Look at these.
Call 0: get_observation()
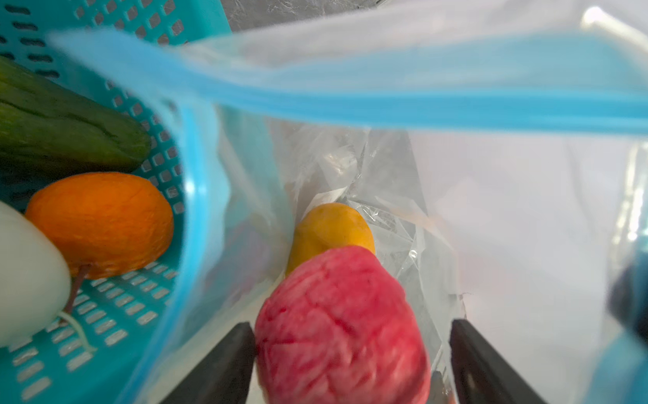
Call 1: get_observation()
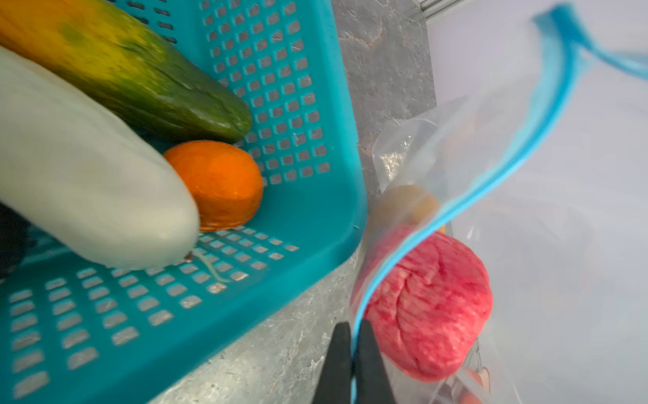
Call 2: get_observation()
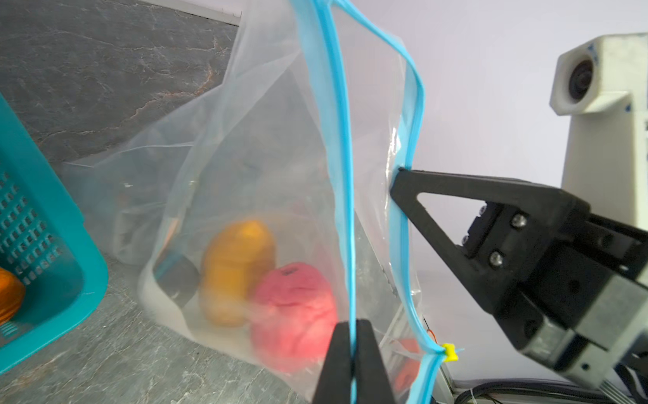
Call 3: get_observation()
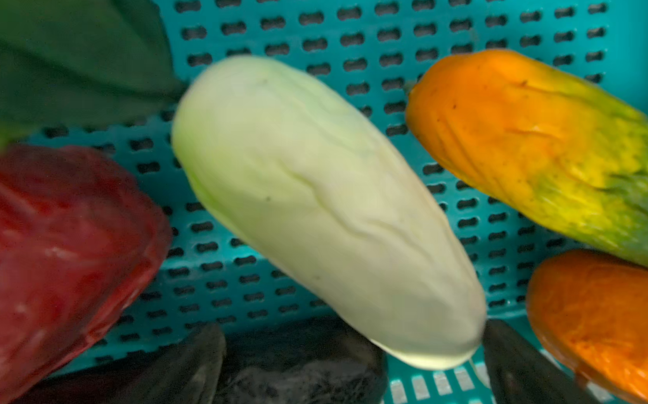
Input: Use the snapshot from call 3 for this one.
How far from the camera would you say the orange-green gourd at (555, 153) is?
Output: From where the picture was taken, the orange-green gourd at (555, 153) is about 3 in away.
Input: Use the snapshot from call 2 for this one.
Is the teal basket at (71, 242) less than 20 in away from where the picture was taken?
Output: Yes
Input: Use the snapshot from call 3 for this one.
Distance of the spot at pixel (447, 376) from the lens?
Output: The spot at pixel (447, 376) lies at roughly 5 in from the camera.
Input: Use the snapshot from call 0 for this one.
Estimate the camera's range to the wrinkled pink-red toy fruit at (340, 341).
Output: The distance between the lens and the wrinkled pink-red toy fruit at (340, 341) is 3 in.
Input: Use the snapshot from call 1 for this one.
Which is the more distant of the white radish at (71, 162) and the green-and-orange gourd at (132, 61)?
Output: Between the white radish at (71, 162) and the green-and-orange gourd at (132, 61), the one lying at greater depth is the green-and-orange gourd.
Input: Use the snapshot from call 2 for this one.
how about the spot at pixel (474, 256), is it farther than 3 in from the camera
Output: Yes
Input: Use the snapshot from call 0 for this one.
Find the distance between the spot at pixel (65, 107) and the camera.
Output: By my estimate, the spot at pixel (65, 107) is 6 in from the camera.
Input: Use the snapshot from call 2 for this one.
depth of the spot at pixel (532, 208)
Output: Seen from the camera, the spot at pixel (532, 208) lies at a depth of 5 in.
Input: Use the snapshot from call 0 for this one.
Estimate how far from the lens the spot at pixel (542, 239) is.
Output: The z-distance from the camera to the spot at pixel (542, 239) is 20 in.
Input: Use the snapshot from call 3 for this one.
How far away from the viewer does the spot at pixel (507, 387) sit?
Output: The spot at pixel (507, 387) lies at roughly 3 in from the camera.
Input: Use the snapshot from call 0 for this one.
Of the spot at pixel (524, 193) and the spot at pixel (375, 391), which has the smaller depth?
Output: Looking at the spot at pixel (524, 193) and the spot at pixel (375, 391), the camera sits closer to the spot at pixel (375, 391).
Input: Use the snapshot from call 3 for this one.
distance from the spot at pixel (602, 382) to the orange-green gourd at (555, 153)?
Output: The orange-green gourd at (555, 153) lies at a distance from the spot at pixel (602, 382) of about 3 in.
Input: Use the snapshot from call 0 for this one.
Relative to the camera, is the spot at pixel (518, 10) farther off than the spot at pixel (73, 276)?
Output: Yes
